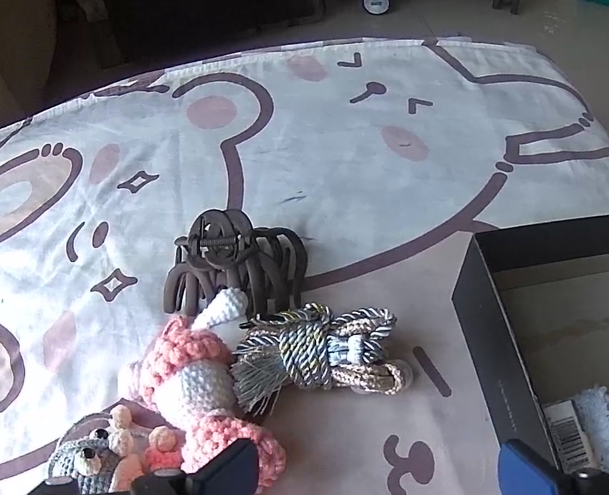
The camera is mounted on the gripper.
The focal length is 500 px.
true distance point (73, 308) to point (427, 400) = 10.0in.
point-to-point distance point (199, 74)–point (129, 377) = 12.3in.
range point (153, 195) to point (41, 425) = 7.6in.
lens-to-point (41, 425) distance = 11.2in.
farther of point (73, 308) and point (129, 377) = Point (73, 308).
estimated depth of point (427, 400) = 10.6in.
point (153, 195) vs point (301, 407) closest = Point (301, 407).
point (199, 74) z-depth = 18.5in.
